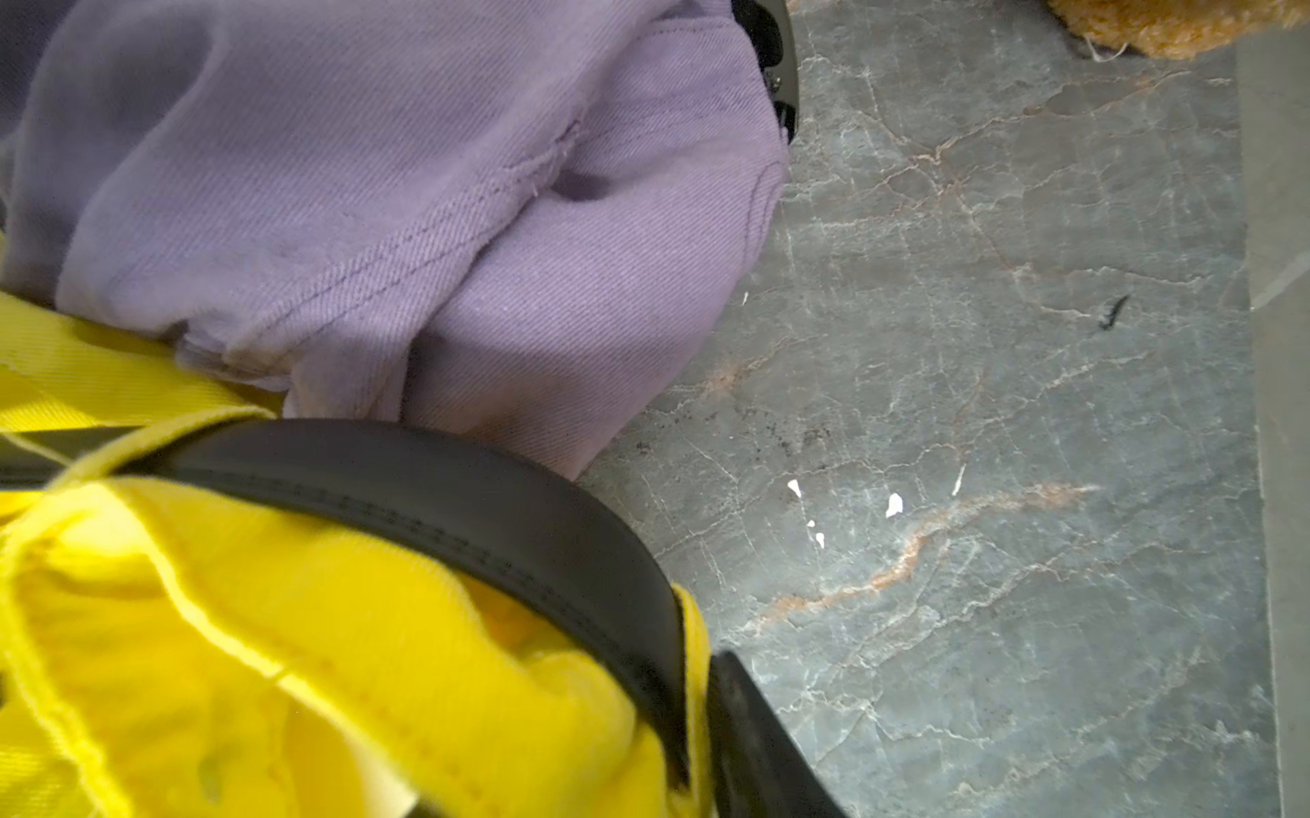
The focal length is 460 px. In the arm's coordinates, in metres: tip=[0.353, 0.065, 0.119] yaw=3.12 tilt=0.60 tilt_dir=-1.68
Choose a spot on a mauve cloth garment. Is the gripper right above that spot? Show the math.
Mauve cloth garment: at (425, 211)
Where the gripper would land: (620, 569)
Error right in the picture ≈ -0.054 m
Error up in the picture ≈ 0.101 m
Picture right, in the arm's axes = (cos(yaw), sin(yaw)) = (cos(3.12), sin(3.12)) = (-1.000, 0.022)
Picture up, in the arm's axes = (-sin(yaw), cos(yaw)) = (-0.022, -1.000)
Move = error right · picture right + error up · picture up = -0.054 · (-1.000, 0.022) + 0.101 · (-0.022, -1.000) = (0.052, -0.102) m
Target = tip + move = (0.353, 0.065) + (0.052, -0.102) = (0.405, -0.037) m
Distance to move = √(0.052² + (-0.102)²) = 0.114 m
Lined up (within 0.02 m)? 0.114 ≥ 0.02, so no
